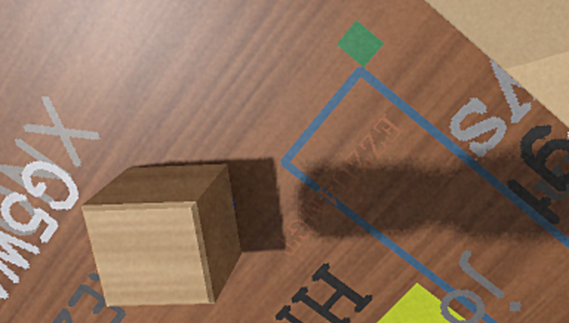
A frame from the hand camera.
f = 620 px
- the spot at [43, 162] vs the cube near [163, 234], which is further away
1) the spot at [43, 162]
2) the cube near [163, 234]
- 1) the spot at [43, 162]
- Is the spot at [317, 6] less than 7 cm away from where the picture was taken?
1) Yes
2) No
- 2) No
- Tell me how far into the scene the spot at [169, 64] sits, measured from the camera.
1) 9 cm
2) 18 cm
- 2) 18 cm
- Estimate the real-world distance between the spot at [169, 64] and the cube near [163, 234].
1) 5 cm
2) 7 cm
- 1) 5 cm
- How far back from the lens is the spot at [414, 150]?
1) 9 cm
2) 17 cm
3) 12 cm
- 2) 17 cm
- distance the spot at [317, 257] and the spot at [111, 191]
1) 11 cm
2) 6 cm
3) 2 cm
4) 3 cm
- 2) 6 cm
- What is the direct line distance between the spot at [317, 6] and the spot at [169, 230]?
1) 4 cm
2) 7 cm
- 2) 7 cm
